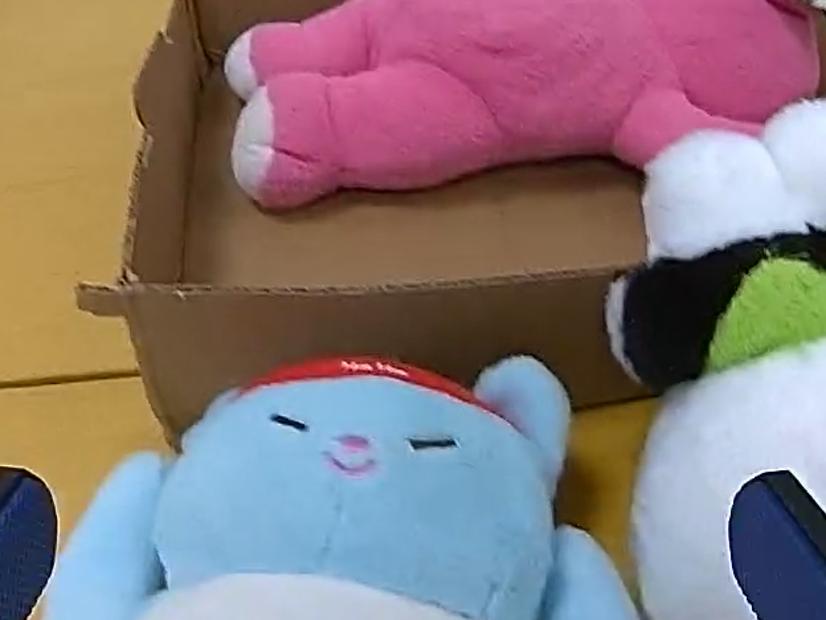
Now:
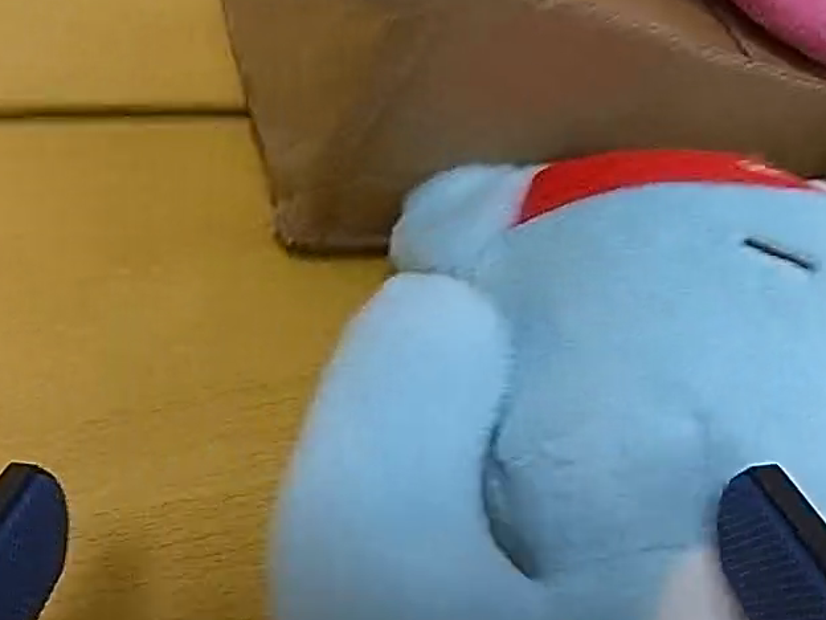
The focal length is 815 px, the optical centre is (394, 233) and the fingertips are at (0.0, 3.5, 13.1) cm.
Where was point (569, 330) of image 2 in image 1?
[168, 480]
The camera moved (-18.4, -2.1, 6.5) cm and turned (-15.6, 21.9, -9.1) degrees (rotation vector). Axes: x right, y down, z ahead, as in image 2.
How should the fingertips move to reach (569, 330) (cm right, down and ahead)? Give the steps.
Match in image 1: (168, 480)
Lens distortion: significant, but it mostly cancels in the depth
With the camera's turn undone = (168, 480) rotated by (15.6, -21.9, 9.1) degrees = (-237, 204)
Disparity in x = -237 - 569 = -806 px
Pixels from centre = -237 - 394 = -631 px
Depth = (focal length * move right - pixels from centre * move ahead) / disparity = (815 * (-18.4) - (-631) * 6.5) / (-806) = (-14996 - (-4101.5)) / (-806) = -10894.5 / (-806) = 13.5 cm
Right of the camera = (x - centre x) * depth / focal length = (569 - 394) * 13.5 / 815 = 2.9 cm
Down from the camera = (y - centre y) * depth / focal length = (330 - 233) * 13.5 / 815 = 1.6 cm
From the fingertips = (right, down, depth) - fingertips = (2.9, 1.6, 13.5) - (0.0, 3.5, 13.1) = (2.9, -1.9, 0.4) cm
Between the fingers? maybe
